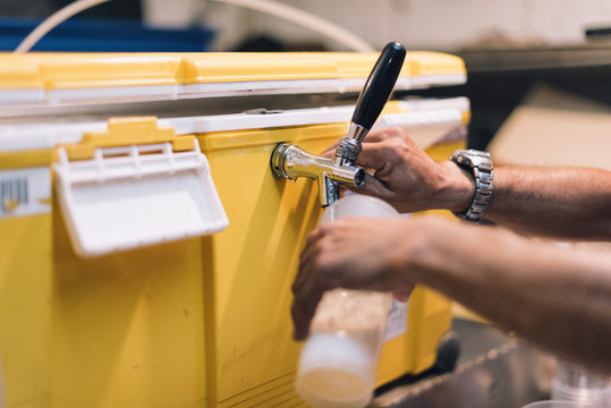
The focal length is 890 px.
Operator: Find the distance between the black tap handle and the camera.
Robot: 787 millimetres
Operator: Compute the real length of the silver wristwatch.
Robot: 78 millimetres
